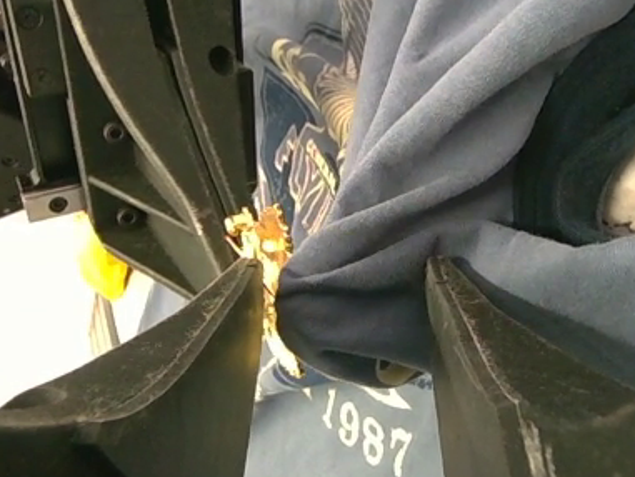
1. quick check: the point at (195, 332) or the point at (414, 172) closer to cam?
point at (195, 332)
2. In this picture, how far from the camera is the point at (385, 282)? Measure in centimetres.
14.9
3. What is the depth value of the point at (197, 357)? Measure in centimetres.
9.3
4. Tell me the distance from the camera to the point at (405, 69). Measure in centimetres.
16.5
5. Tell me how far into the scene the point at (489, 302) sits, measured from the camera. Measure in centimetres.
11.0
6. Tell me the distance between the point at (489, 302) and the point at (414, 172). Measure in centimetres.
4.5
7. The point at (400, 97) — depth? Measure in centimetres.
16.1
